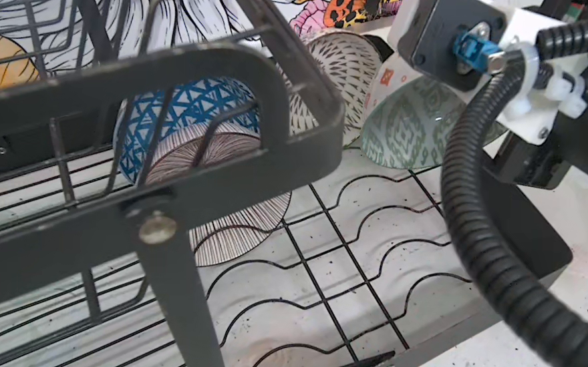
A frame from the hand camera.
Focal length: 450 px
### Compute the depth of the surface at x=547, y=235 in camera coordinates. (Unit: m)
0.310

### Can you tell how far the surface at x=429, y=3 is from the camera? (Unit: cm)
17.6

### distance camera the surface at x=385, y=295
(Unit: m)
0.340

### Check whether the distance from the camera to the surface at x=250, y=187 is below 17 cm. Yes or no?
Yes

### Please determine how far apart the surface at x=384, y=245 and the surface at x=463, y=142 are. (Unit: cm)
26.8

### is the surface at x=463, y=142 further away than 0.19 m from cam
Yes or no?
No

